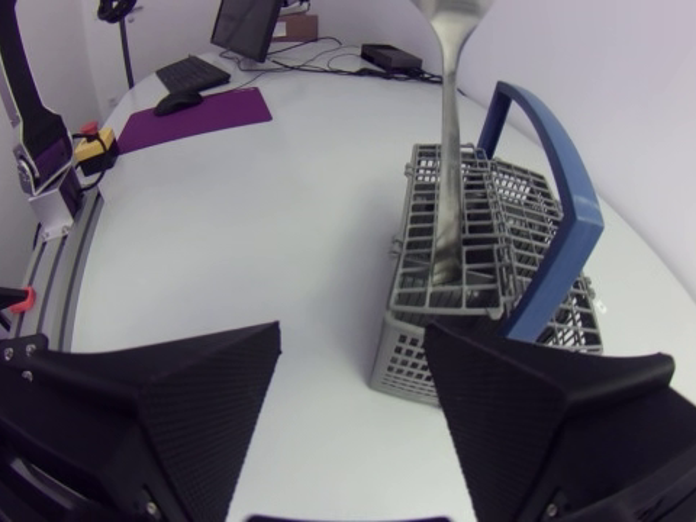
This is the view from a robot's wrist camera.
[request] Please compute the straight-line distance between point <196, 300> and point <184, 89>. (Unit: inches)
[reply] 28
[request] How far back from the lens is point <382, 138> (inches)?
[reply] 23
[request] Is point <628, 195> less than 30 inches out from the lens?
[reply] Yes.
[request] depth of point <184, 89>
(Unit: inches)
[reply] 29
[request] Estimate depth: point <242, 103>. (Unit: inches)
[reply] 27
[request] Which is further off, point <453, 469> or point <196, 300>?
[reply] point <196, 300>
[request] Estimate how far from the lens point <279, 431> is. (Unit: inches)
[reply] 9
